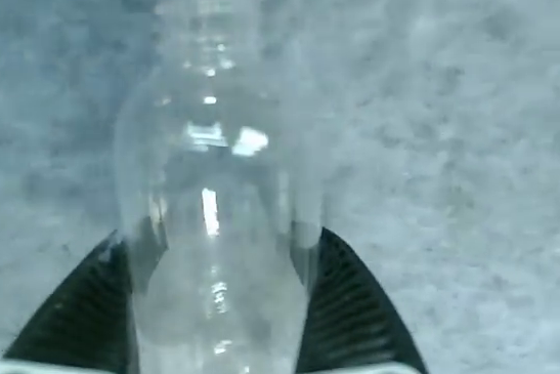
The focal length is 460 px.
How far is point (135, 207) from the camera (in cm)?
11.3
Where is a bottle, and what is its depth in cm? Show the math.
Position in the image: (219, 195)
Endpoints: (117, 187), (316, 175)
Apparent size = √((316 − 117)² + (187 − 175)²) = 199 px
True size ≈ 4.9 cm
Depth = focal length × true size ÷ apparent size = 460 × 4.9 ÷ 199 = 11.3 cm
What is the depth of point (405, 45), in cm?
10.3
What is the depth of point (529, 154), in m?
0.11
